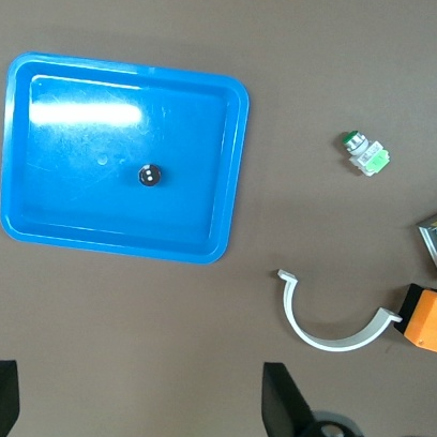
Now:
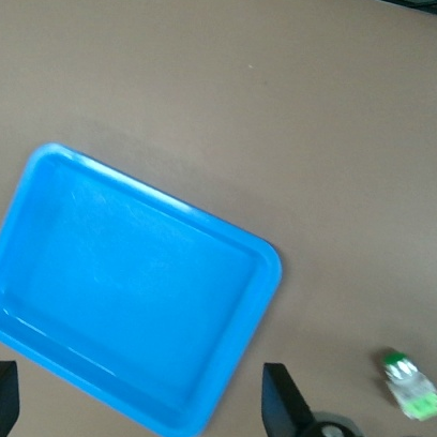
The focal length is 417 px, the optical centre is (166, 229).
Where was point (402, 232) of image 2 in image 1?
[328, 37]
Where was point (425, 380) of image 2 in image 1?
[374, 142]
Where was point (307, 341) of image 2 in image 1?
[283, 148]
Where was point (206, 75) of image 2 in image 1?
out of view
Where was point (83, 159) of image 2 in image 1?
[55, 58]
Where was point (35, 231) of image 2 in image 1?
[33, 141]
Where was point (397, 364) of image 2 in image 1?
[353, 139]
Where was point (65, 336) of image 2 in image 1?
[90, 221]
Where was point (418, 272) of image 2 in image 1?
[348, 65]
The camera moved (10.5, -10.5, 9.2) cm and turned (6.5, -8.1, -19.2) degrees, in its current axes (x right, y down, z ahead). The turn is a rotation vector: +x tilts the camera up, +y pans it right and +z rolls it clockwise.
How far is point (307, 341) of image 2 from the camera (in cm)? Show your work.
Match in image 1: (283, 148)
Lens distortion: small
Without the rotation = (283, 148) rotated by (-6.5, 8.1, 19.2) degrees = (361, 247)
Shift in y = 247 - 341 = -94 px
Pixels from centre = 247 - 229 = 18 px
Depth = (focal length * move down - pixels from centre * move ahead) / shift = (417 * (-10.5) - 18 * 9.2) / (-94) = (-4378.5 - 165.6) / (-94) = -4544.1 / (-94) = 48.3 cm
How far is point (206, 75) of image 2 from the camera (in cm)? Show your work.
Match in image 1: out of view, so can't triangulate
Estimated depth ~ 49.1 cm
